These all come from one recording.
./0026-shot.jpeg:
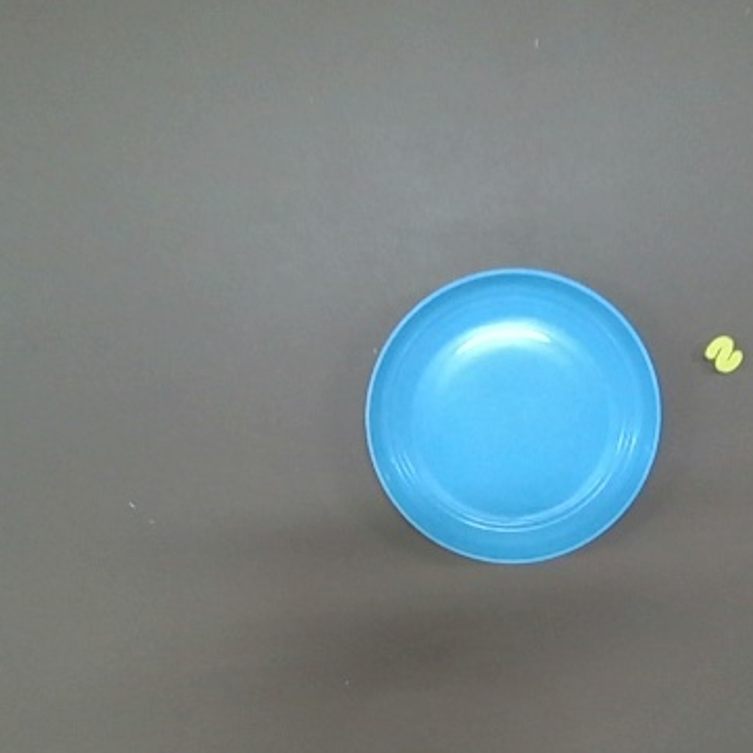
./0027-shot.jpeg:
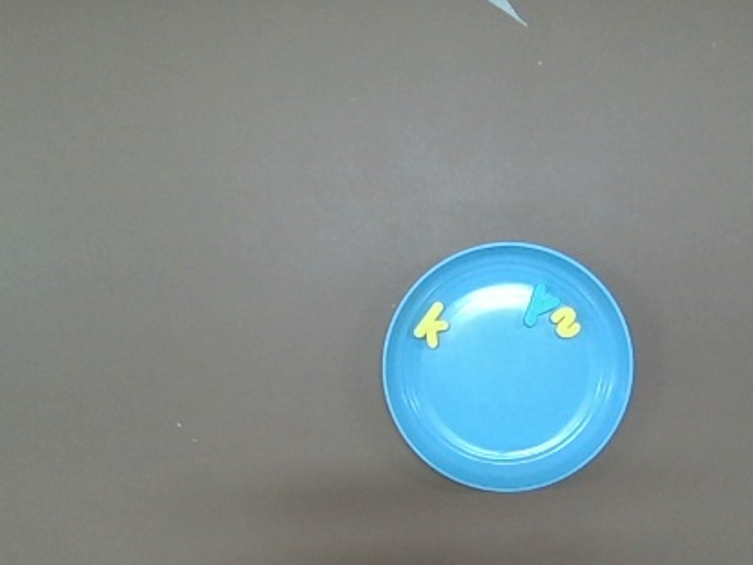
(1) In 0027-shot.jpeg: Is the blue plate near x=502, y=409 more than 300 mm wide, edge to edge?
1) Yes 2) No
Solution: 2) No
